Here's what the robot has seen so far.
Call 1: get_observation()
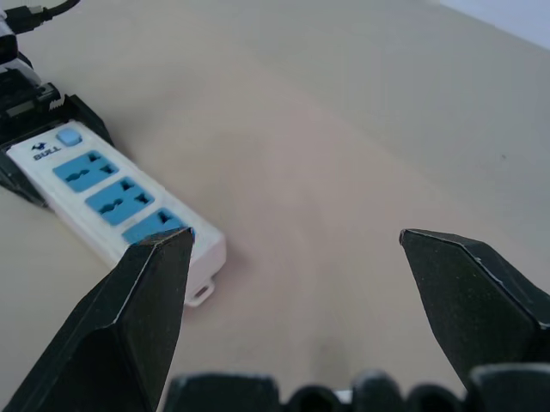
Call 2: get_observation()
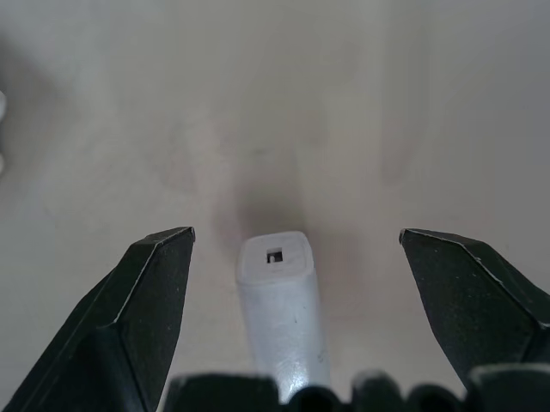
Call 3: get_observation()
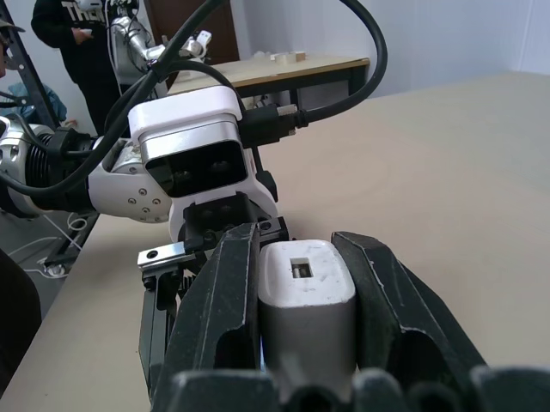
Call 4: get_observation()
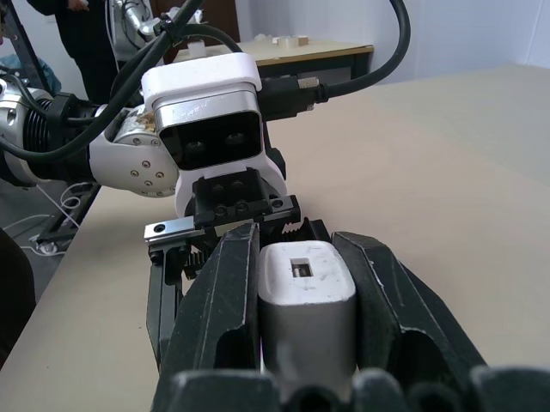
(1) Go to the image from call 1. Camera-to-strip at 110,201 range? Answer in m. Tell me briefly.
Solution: It's roughly 0.223 m from the lens.
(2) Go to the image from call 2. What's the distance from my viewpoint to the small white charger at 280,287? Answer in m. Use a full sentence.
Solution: The camera is 0.092 m from the small white charger at 280,287.
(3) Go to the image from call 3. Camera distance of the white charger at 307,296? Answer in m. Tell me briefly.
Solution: I'd estimate 0.073 m.
